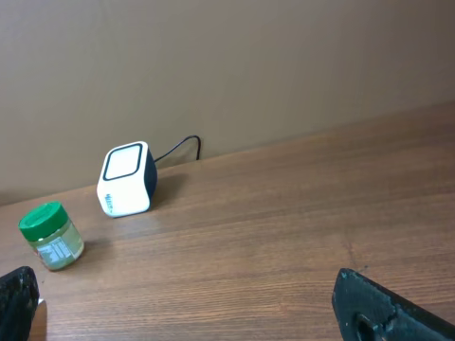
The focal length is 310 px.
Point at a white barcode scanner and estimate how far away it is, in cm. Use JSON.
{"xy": [128, 174], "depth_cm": 52.3}
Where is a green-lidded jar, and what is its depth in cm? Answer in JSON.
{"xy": [46, 226], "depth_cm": 42.5}
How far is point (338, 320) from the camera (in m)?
0.092
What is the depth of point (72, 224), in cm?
46.1
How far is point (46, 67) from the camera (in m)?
0.610
